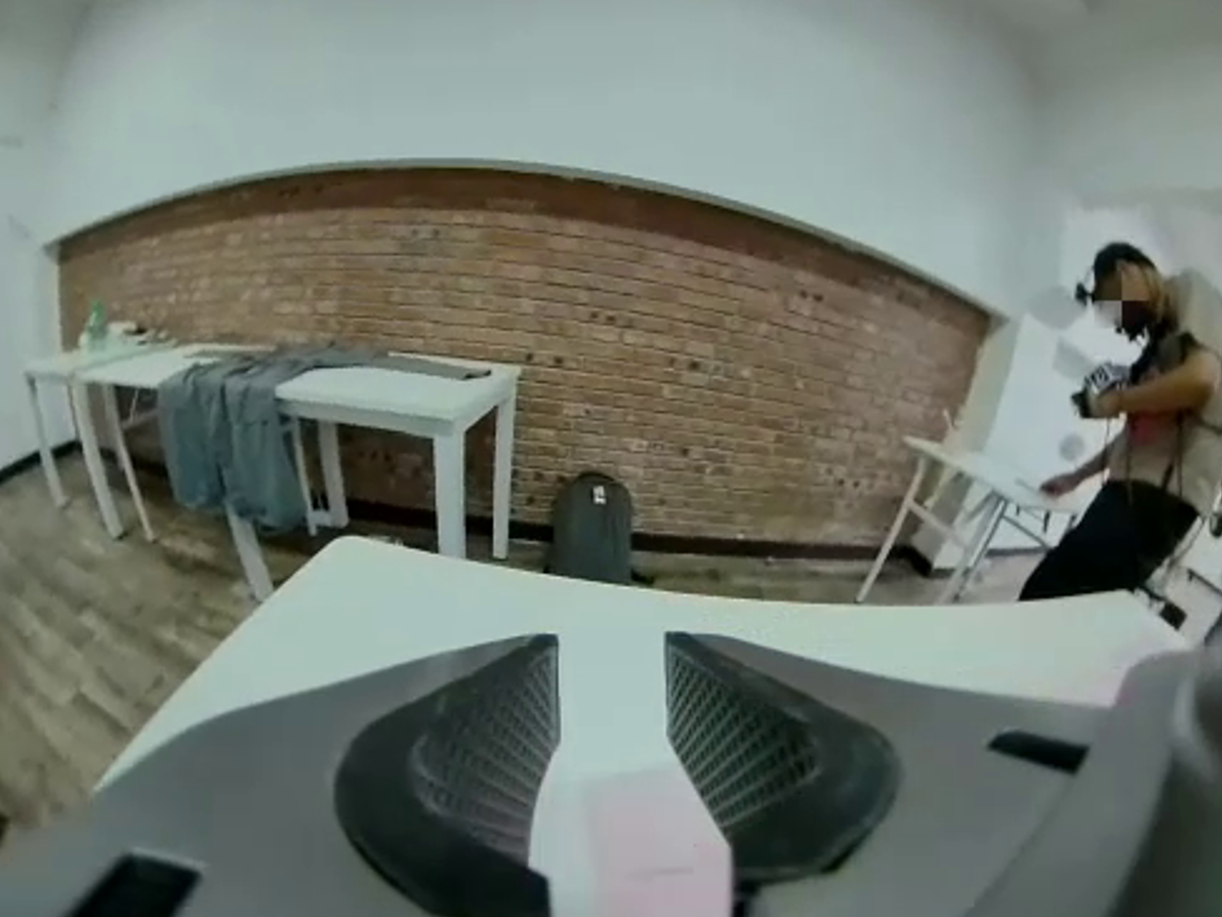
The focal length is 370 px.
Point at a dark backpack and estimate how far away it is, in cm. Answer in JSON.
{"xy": [594, 517], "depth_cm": 137.7}
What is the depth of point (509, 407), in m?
1.237
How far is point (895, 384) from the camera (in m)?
1.433
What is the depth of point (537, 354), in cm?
131.5
